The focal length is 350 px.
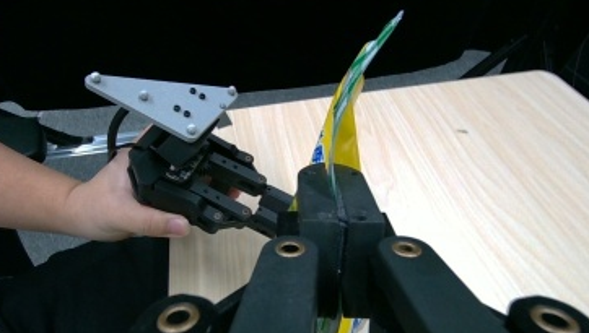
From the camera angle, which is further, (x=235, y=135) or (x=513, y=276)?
(x=235, y=135)

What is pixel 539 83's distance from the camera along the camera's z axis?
1.786 feet

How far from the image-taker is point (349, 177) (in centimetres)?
10.8

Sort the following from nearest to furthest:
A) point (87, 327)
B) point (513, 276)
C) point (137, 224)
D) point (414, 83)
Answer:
point (137, 224)
point (513, 276)
point (87, 327)
point (414, 83)

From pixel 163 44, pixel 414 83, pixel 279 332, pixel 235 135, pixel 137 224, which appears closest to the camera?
pixel 279 332

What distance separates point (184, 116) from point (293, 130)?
25.7 centimetres

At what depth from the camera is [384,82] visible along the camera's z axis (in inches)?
58.43

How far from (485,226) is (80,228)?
388mm

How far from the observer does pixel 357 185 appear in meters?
0.10

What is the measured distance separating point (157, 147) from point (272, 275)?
20.7cm

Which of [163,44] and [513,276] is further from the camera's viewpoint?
[163,44]

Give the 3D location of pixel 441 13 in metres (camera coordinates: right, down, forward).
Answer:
(0.524, -0.544, 1.255)

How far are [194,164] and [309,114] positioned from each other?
257 mm

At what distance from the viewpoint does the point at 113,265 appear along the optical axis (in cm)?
41.5

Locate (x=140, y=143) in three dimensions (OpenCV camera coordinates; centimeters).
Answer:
(-11.0, -1.6, 25.3)

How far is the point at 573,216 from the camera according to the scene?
0.38m

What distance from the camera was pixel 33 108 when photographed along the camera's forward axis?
4.119 ft

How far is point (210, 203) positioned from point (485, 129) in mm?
392

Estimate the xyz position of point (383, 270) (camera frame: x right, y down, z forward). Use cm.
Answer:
(1.7, 2.0, 6.9)

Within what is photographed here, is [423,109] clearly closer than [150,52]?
Yes

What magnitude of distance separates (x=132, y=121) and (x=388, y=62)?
3.321 ft

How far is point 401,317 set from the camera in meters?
0.06

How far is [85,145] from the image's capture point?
130.1 cm
